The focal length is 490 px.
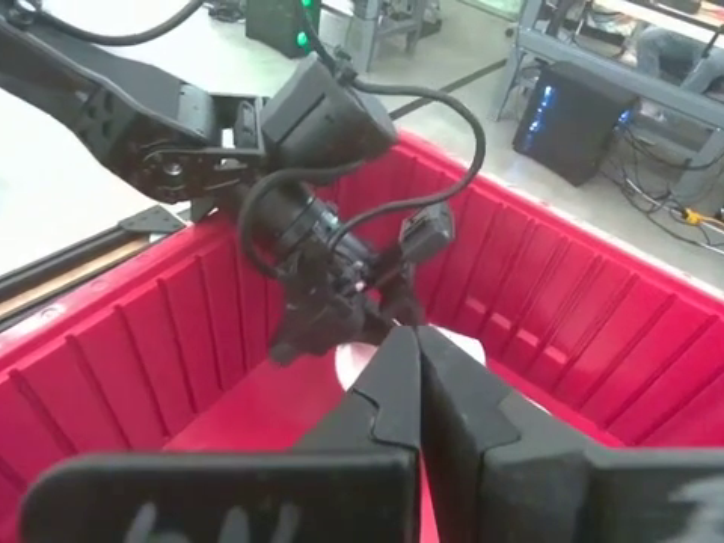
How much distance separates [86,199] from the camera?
26.70 inches

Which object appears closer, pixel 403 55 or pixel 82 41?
pixel 82 41

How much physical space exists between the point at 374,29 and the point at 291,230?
10.564 feet

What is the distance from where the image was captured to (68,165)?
6.773 ft

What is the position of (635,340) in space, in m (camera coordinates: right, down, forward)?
(0.250, 0.063, 0.439)

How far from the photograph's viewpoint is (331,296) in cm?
31.2

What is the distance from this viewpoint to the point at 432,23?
148.70 inches

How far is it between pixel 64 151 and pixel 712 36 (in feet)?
9.428

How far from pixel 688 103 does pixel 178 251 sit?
8.616 feet

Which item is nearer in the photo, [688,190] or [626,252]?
[626,252]

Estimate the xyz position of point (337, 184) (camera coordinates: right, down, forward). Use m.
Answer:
(-0.025, -0.087, 0.493)

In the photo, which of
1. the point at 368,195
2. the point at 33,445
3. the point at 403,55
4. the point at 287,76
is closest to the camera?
the point at 33,445

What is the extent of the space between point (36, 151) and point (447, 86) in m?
2.347

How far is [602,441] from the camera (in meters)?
0.500

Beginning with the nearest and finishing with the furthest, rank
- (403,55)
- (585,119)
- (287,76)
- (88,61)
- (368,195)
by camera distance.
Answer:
(88,61) < (368,195) < (585,119) < (287,76) < (403,55)

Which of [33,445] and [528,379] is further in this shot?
[528,379]

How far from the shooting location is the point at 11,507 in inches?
13.07

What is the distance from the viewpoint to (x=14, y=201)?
6.131ft

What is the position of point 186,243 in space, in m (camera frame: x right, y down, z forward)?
(-0.124, -0.020, 0.350)

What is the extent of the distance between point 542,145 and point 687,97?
27.14 inches

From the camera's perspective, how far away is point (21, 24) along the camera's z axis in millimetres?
257

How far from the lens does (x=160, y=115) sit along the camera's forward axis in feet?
0.940

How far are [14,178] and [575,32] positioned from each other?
2760mm
